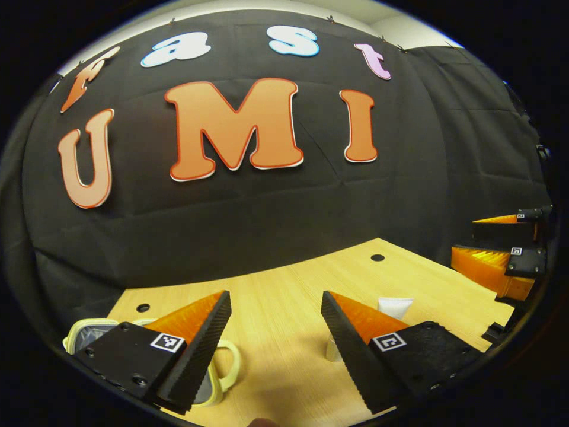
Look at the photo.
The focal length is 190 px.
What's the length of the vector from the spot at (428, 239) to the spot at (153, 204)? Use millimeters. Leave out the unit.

1369

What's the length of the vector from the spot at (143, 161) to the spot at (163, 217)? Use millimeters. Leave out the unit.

203

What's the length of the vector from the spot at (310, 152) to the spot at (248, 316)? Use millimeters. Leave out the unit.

598

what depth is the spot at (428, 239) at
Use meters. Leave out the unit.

0.917

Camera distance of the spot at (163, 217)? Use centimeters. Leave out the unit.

48.6

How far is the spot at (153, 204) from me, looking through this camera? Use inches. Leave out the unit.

17.7

